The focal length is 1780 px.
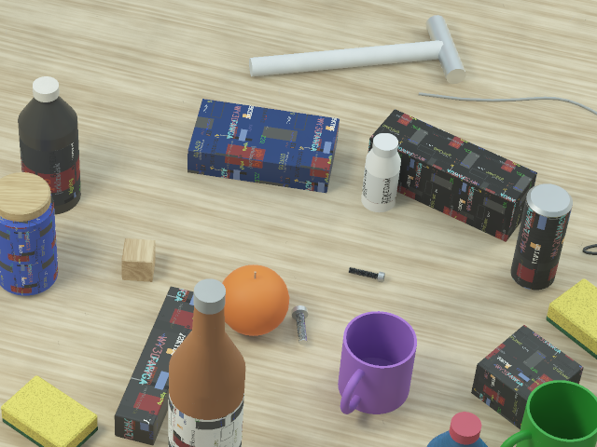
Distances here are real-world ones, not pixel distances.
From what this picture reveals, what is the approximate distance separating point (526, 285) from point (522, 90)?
0.355 m

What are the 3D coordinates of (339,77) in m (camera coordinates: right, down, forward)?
(0.054, -0.193, 2.343)

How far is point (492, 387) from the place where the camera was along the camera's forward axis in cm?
195.4

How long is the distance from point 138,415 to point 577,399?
18.43 inches

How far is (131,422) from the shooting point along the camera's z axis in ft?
6.218

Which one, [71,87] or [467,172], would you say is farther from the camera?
[71,87]

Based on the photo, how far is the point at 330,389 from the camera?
1.983 m

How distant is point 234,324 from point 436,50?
56.2cm

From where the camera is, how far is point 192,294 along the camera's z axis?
2.018 m

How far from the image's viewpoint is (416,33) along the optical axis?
2.414 meters

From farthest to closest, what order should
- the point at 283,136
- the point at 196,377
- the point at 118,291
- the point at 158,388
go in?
the point at 283,136 → the point at 118,291 → the point at 158,388 → the point at 196,377

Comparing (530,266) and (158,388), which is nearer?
(158,388)

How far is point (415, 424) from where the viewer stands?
6.418 feet

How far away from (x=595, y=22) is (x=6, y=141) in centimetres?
82.6

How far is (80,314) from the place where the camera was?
6.685ft

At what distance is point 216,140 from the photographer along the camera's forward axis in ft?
7.189

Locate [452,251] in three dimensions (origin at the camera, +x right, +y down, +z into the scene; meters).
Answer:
(0.186, 0.034, 2.138)
